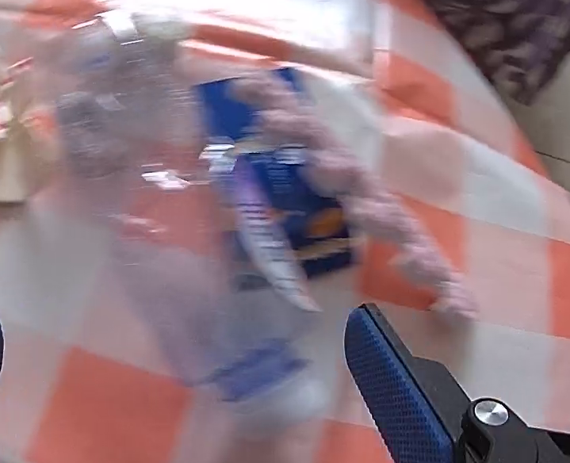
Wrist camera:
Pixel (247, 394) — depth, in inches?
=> Approximately 6.3 inches.
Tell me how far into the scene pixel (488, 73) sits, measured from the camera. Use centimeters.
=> Somewhere near 43.2 centimeters.
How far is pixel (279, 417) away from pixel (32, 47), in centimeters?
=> 24.6 centimeters or so.
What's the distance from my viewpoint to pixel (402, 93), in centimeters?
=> I'd estimate 28.0 centimeters.
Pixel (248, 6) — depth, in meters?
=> That's 0.288 meters.
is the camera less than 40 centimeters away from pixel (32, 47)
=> Yes.
